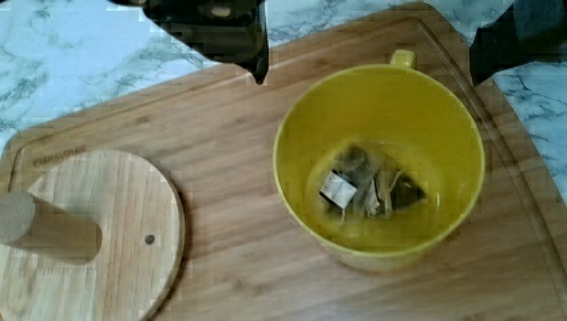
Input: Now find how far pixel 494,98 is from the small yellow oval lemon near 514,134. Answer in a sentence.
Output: There isn't a small yellow oval lemon in this view.
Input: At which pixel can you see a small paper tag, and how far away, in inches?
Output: 338,190, 10.4 inches
